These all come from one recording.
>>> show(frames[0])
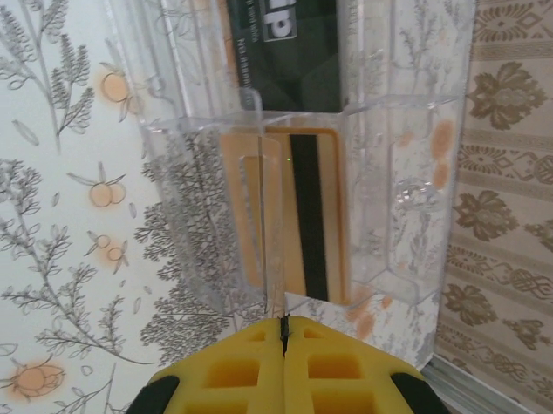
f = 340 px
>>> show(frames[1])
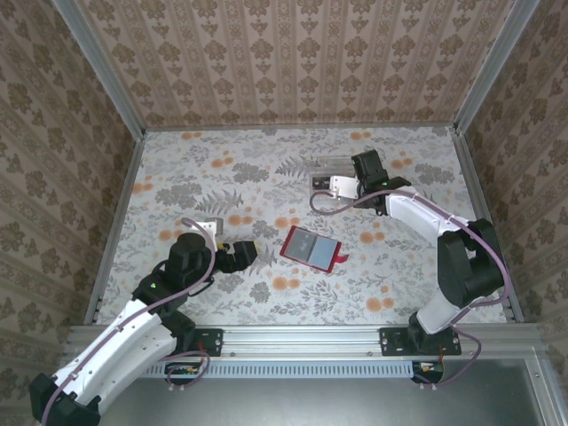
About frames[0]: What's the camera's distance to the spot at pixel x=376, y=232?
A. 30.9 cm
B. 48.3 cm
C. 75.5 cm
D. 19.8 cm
A
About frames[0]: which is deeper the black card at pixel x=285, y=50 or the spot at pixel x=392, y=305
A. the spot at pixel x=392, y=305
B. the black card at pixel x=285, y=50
A
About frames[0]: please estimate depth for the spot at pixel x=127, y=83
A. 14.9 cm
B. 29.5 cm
A
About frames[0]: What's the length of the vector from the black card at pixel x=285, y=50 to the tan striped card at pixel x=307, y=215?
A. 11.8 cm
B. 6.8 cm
B
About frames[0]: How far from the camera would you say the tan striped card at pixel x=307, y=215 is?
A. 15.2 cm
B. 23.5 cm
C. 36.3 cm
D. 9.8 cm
A
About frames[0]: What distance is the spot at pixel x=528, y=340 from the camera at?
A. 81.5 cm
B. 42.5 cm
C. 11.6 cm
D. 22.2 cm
B
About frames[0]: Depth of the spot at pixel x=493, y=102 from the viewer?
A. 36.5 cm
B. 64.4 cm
A
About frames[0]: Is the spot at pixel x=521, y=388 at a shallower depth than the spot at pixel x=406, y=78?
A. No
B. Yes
A
